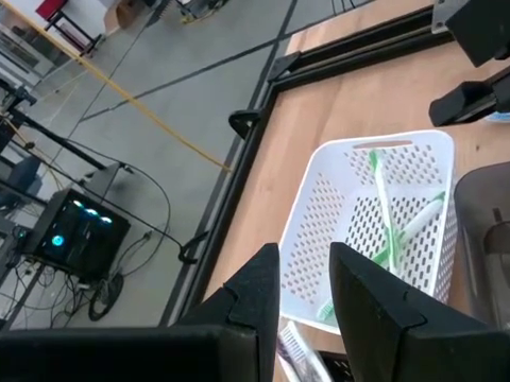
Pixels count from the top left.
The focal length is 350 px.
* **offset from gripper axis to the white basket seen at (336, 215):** 2.7 inches right / 4.2 inches down
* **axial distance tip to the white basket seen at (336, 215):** 11.0 inches
